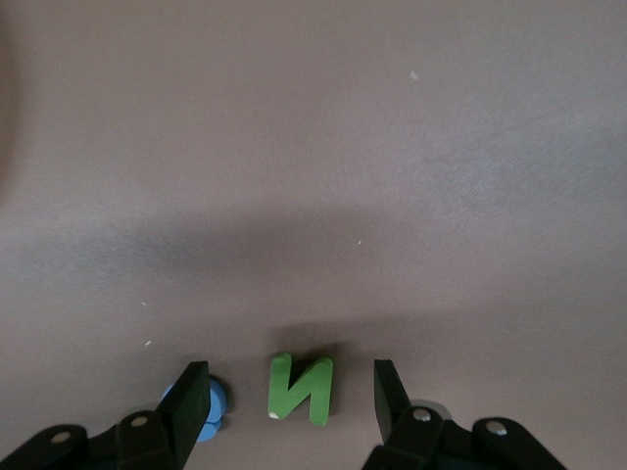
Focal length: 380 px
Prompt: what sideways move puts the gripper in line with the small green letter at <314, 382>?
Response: Right 10 millimeters

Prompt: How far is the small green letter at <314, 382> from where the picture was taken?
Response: 180 millimeters

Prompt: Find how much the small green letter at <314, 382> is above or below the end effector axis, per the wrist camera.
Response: Down 11 millimeters

